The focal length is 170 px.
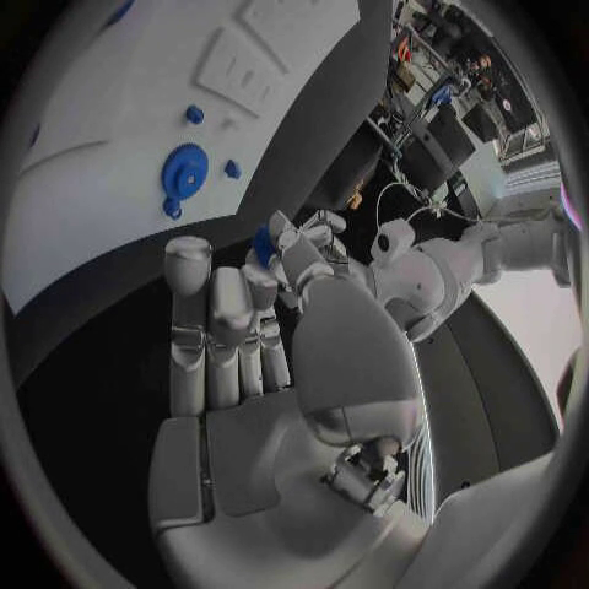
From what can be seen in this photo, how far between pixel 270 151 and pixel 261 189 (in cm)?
8.6

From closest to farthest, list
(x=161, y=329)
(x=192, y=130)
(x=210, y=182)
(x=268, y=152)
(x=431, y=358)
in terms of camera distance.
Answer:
(x=192, y=130) → (x=210, y=182) → (x=268, y=152) → (x=161, y=329) → (x=431, y=358)

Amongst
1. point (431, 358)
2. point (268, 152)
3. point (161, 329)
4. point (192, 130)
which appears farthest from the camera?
point (431, 358)

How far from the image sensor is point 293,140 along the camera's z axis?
0.288 metres

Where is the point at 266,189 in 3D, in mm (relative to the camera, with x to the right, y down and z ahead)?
(-53, -199, 360)

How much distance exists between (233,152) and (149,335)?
560mm

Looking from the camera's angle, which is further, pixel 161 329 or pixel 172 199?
pixel 161 329

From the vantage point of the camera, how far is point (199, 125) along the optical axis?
0.128 metres

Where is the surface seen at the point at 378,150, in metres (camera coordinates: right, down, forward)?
(0.626, -0.818, 0.901)

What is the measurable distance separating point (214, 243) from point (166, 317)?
0.395 meters

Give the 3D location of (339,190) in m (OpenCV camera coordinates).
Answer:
(0.375, -0.631, 1.127)

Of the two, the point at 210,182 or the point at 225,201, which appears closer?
the point at 210,182

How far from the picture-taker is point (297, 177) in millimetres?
433

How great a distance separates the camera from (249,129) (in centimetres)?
18.6

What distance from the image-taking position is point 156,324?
0.490 meters

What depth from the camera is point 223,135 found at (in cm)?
16.3

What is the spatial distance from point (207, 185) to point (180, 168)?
0.233 ft

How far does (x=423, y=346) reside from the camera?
5.984 feet

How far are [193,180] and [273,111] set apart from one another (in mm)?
144

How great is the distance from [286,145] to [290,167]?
8.1cm

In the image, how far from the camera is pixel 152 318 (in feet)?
1.600

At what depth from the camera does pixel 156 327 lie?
1.595 ft

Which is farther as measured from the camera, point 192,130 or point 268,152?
point 268,152
